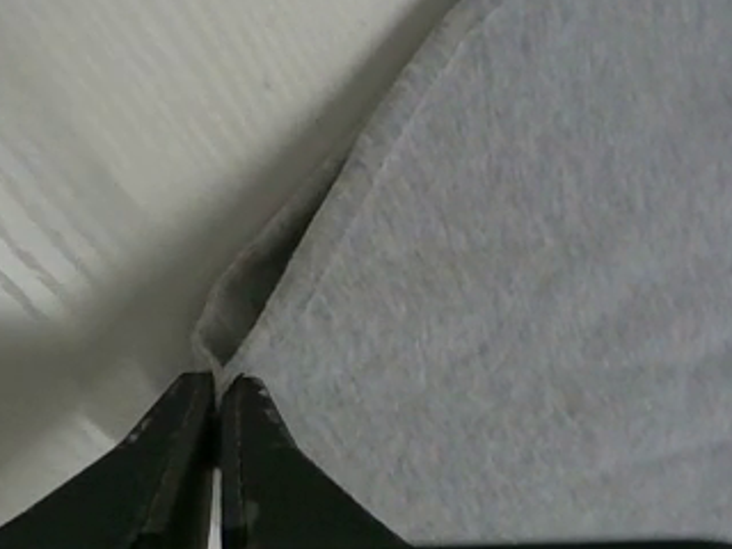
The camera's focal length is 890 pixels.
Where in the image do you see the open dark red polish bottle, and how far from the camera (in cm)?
I don't see any open dark red polish bottle in this image.
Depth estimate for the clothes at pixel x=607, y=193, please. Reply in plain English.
The clothes at pixel x=607, y=193 has a depth from the camera of 27.5 cm.
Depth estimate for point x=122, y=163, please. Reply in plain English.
The camera sees point x=122, y=163 at a depth of 15.1 cm.
